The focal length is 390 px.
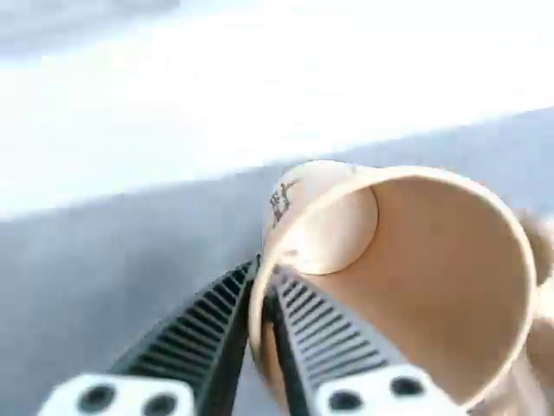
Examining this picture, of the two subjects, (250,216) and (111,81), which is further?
(250,216)

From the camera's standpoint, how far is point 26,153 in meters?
0.455

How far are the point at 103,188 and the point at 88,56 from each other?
0.640ft

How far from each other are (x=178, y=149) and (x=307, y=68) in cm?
18.4

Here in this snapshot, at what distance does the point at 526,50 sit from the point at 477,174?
0.146 meters

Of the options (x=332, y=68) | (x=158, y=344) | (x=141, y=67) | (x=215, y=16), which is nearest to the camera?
(x=158, y=344)

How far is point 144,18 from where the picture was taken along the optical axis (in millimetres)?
348

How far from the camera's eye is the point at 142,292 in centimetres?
43.0

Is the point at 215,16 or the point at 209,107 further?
the point at 209,107

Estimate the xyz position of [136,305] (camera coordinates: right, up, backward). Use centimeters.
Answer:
(-15.1, -10.6, -42.3)

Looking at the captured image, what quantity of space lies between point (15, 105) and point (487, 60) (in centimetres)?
50.7

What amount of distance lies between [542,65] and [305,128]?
0.918ft

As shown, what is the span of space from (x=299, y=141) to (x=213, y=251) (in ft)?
0.579

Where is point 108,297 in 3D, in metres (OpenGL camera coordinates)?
(-0.185, -0.100, -0.434)

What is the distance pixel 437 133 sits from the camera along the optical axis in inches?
18.60

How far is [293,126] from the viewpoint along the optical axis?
18.68 inches

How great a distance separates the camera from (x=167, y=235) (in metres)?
0.463

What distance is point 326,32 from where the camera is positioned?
1.251 feet

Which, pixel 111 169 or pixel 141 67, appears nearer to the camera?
pixel 141 67

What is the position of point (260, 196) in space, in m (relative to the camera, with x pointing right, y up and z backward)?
(-0.018, 0.013, -0.470)

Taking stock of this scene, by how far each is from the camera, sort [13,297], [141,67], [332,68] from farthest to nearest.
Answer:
[13,297] → [332,68] → [141,67]

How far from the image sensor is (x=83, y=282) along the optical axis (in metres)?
0.450

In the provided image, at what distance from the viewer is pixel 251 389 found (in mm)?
358
